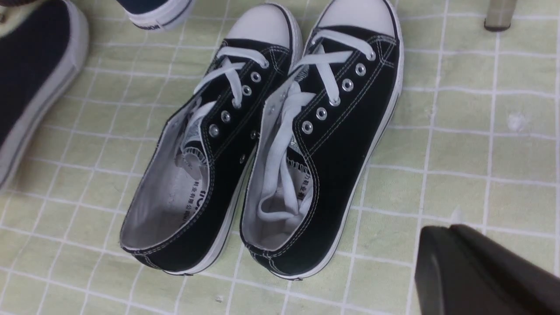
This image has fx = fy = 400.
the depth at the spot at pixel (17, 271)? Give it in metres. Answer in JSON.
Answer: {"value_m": 0.411}
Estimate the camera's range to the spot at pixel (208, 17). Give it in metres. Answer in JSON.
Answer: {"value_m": 0.472}
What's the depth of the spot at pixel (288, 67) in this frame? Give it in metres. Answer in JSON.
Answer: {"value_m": 0.369}
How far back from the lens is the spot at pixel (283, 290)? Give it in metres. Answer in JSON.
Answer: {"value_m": 0.334}
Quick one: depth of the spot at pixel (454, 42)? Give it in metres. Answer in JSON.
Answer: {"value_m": 0.379}
